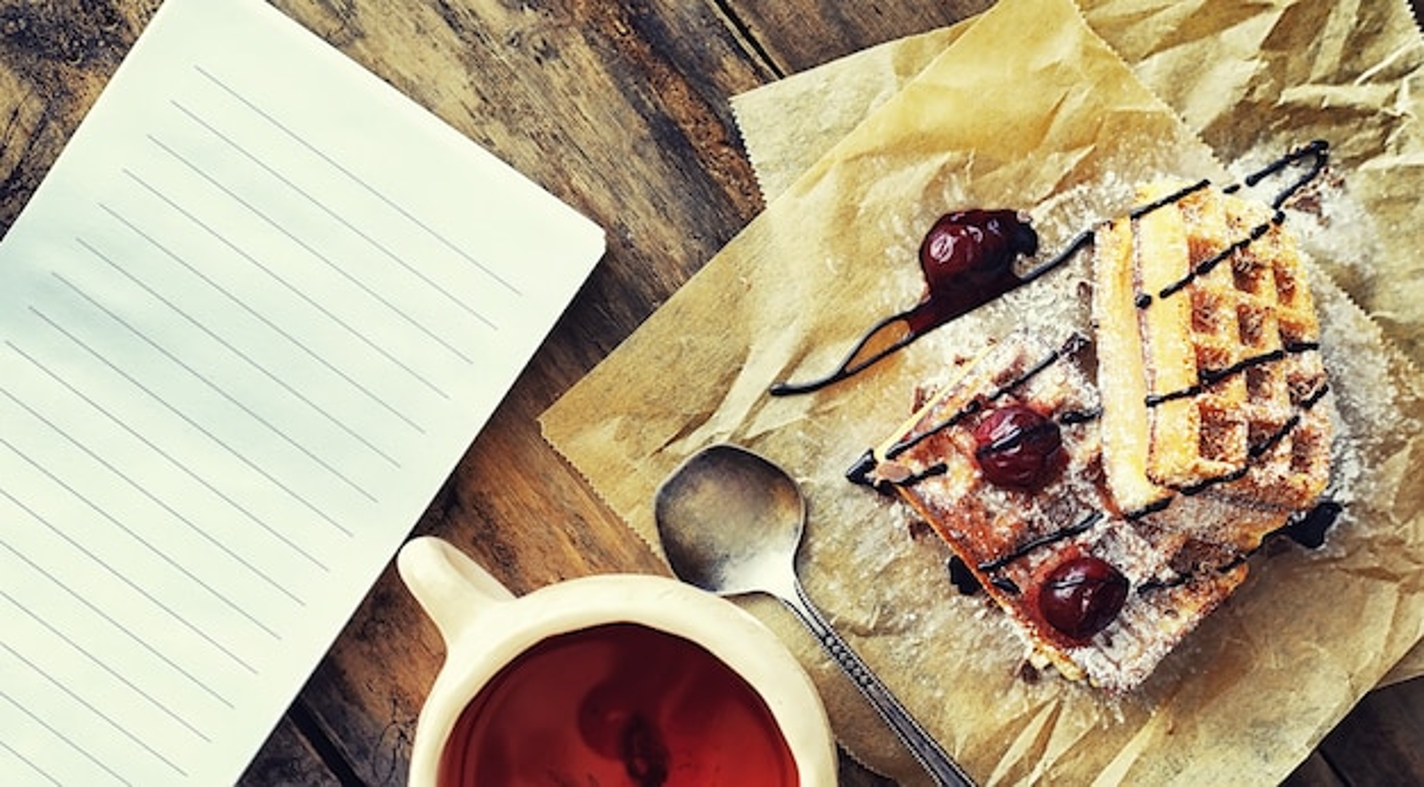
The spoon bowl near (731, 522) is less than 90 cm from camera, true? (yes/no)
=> Yes.
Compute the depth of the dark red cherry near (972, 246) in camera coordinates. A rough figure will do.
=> Approx. 57 cm.
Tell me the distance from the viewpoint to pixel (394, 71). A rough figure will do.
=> Approx. 58 cm.
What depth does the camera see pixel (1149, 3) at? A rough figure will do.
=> Approx. 57 cm.
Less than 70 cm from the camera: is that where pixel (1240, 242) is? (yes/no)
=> Yes.
